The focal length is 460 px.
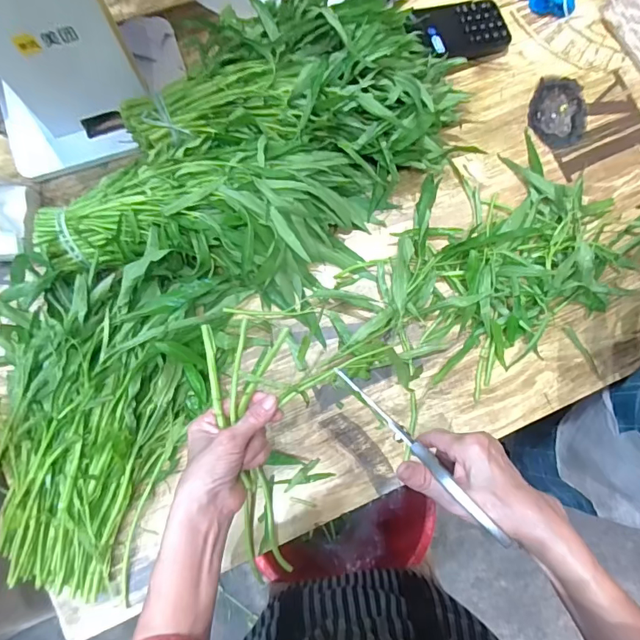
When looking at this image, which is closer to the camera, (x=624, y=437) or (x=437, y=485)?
(x=437, y=485)

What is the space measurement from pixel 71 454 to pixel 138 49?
50.1 cm

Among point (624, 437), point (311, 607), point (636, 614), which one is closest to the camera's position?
point (636, 614)

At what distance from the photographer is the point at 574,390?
1.779 ft

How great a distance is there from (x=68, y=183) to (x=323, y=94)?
0.337 metres

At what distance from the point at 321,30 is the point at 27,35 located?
0.289 m

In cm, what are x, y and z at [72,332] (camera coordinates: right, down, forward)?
(-26.9, 1.8, 52.5)

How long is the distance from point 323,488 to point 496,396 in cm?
23.7

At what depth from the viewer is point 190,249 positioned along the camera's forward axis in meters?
0.525

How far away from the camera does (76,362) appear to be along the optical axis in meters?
0.512

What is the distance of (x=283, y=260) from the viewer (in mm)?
550

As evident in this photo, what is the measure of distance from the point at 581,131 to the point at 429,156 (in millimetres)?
215

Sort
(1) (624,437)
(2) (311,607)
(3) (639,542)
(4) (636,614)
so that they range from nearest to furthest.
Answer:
(4) (636,614) < (1) (624,437) < (2) (311,607) < (3) (639,542)

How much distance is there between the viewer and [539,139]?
61.8cm

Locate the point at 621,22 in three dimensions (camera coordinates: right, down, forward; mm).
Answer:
(400, -386, 639)

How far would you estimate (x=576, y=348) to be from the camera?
0.552 meters

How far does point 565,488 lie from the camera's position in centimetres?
63.9

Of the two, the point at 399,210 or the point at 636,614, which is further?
the point at 399,210

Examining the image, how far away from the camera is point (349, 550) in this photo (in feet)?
3.013

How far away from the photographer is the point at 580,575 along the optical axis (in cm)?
29.8

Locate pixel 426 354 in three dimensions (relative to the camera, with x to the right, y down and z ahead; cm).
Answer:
(13.2, 4.5, 55.3)

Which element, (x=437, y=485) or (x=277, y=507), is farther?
(x=277, y=507)

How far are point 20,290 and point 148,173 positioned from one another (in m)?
0.187
